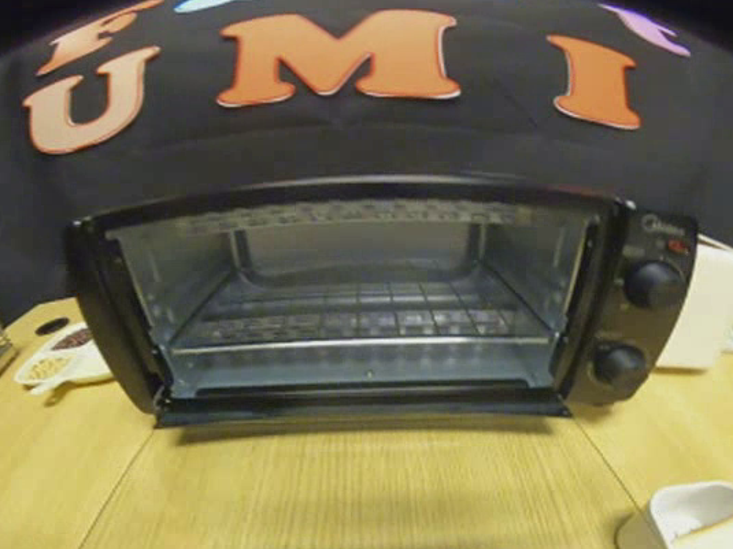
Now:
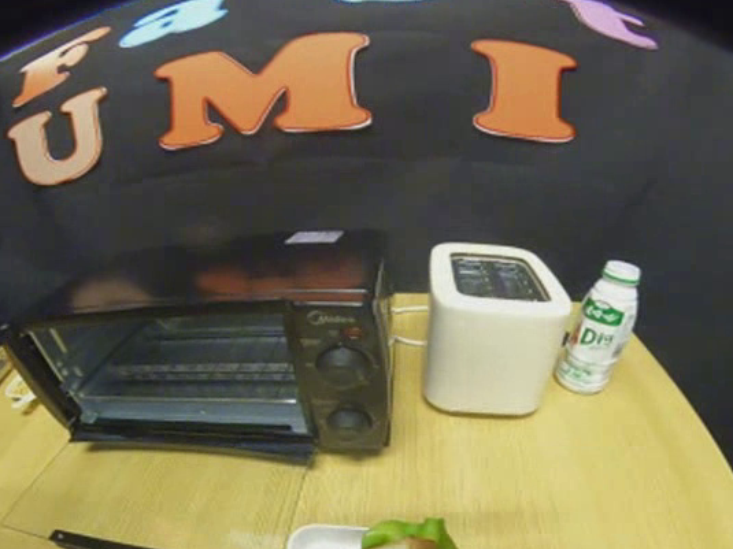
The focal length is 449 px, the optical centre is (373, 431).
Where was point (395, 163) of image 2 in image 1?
[480, 134]
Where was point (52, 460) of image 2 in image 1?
[133, 460]
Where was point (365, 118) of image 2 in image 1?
[453, 89]
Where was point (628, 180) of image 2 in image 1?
[689, 165]
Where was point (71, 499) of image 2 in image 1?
[180, 513]
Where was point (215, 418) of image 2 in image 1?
[397, 379]
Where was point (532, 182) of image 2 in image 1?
[610, 162]
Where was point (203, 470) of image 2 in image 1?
[401, 448]
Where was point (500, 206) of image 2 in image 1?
[582, 183]
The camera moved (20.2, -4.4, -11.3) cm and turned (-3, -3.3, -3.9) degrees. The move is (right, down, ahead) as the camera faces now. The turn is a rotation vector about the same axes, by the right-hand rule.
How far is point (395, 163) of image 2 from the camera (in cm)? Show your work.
In image 1: (480, 134)
Lens distortion: too large to triangulate
Depth ~ 61.5 cm
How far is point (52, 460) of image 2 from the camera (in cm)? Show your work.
In image 1: (133, 460)
Lens distortion: too large to triangulate
Depth ~ 43.3 cm
